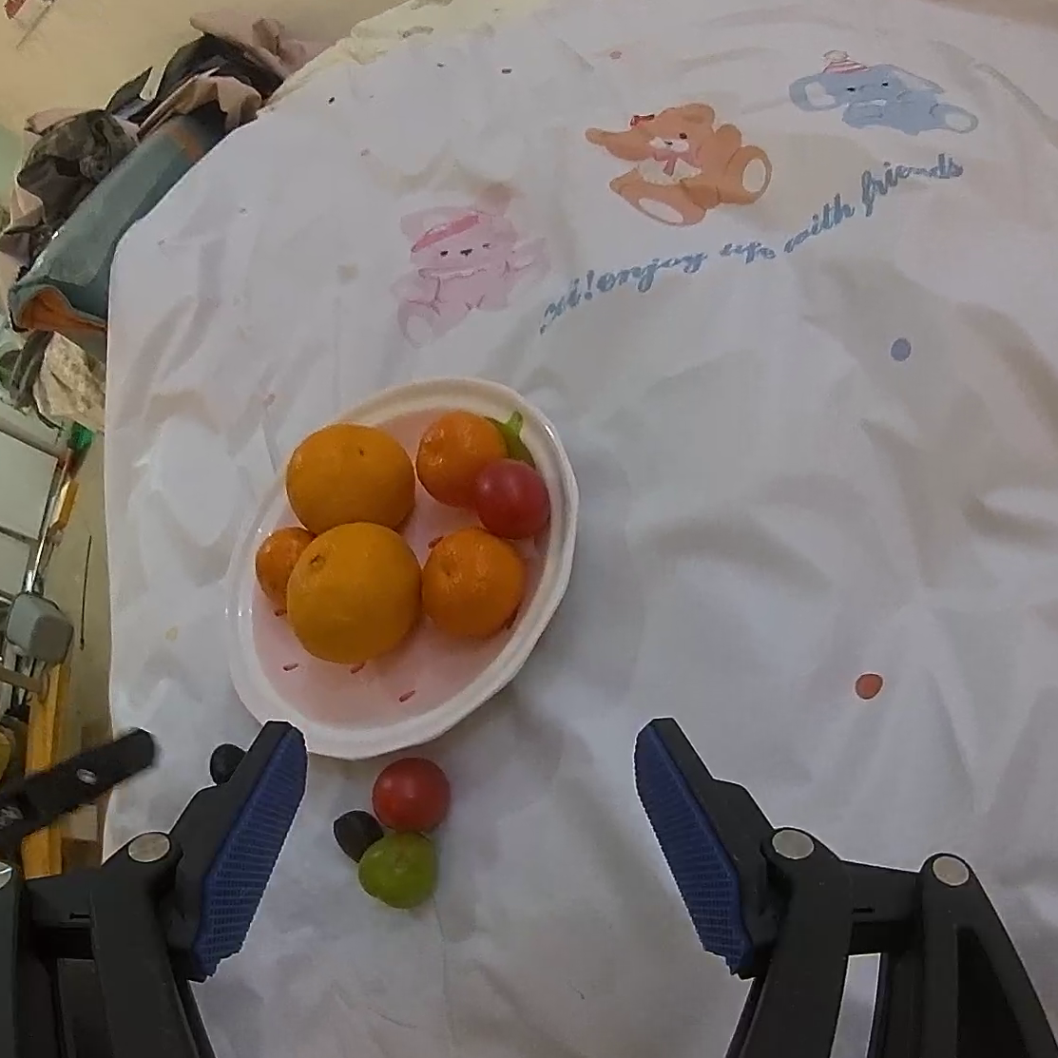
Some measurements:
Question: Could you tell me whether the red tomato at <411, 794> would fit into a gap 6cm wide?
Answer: Yes.

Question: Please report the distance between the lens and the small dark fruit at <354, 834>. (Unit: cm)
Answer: Close to 23.3cm.

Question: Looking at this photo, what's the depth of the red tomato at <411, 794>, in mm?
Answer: 219mm or so.

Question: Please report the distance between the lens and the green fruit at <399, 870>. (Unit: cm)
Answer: That's 20.9cm.

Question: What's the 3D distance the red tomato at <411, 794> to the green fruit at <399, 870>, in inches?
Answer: It comes to 1.2in.

